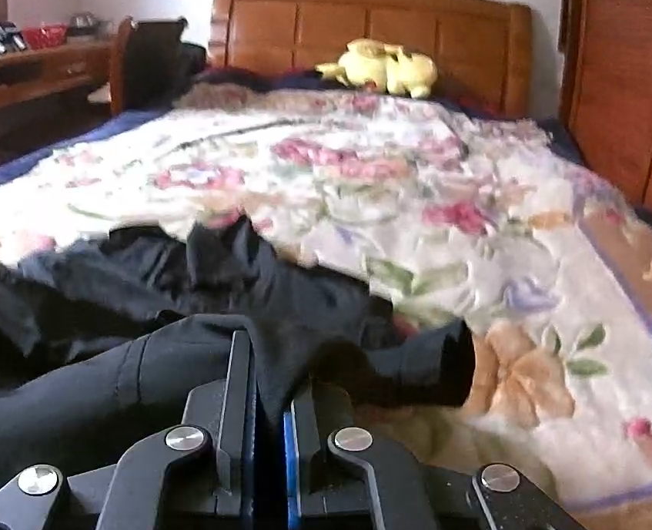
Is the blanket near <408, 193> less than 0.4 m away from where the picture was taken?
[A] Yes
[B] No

B

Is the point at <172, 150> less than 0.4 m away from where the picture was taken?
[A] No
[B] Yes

A

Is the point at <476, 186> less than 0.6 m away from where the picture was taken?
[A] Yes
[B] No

B

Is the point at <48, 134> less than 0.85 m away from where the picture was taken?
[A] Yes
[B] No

B

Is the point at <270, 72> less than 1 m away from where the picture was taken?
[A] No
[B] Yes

A

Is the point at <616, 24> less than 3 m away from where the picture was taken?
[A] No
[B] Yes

B

